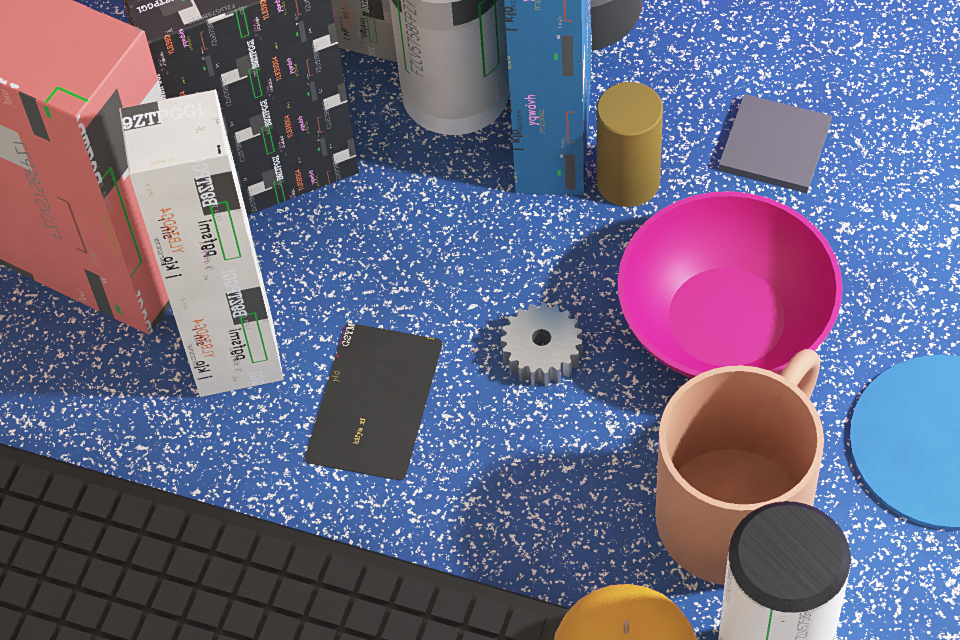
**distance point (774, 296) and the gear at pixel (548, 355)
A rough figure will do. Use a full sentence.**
Going straight from point (774, 296) to the gear at pixel (548, 355) covers 0.13 m.

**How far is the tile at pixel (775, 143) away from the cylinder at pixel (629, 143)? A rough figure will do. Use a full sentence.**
Measured point to point, the tile at pixel (775, 143) and the cylinder at pixel (629, 143) are 0.11 m apart.

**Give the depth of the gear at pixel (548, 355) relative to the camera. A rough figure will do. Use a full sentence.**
The gear at pixel (548, 355) sits 1.16 m from the camera.

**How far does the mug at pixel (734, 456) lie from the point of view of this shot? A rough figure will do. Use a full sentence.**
The z-distance from the camera to the mug at pixel (734, 456) is 1.14 m.

